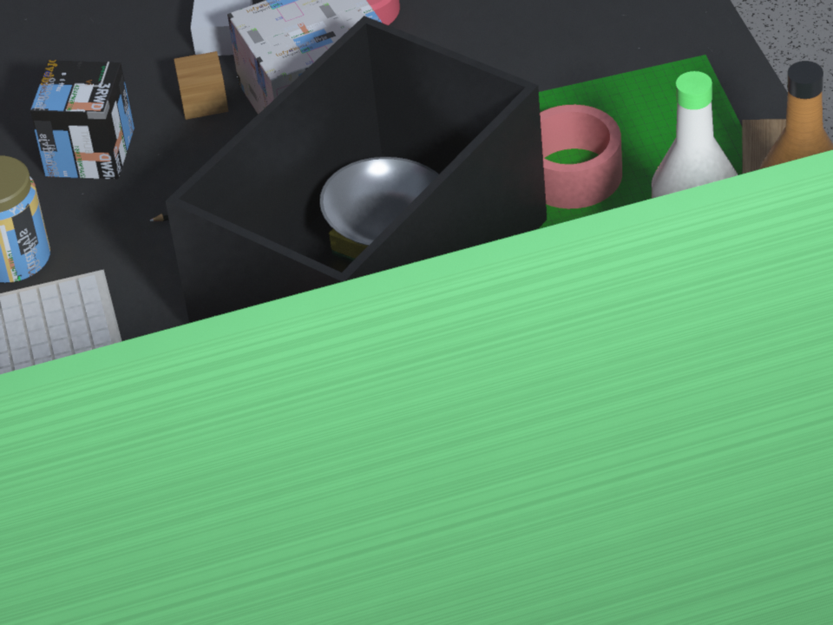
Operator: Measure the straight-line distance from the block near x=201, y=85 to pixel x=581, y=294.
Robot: 0.89 m
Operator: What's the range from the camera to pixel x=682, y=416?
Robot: 2.17 m
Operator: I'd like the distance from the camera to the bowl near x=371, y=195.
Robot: 2.71 m
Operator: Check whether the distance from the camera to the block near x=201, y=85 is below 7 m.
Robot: yes
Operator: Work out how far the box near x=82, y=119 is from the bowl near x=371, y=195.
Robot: 0.30 m
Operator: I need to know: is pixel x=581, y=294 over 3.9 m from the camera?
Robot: no
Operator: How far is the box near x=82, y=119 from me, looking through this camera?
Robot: 2.76 m
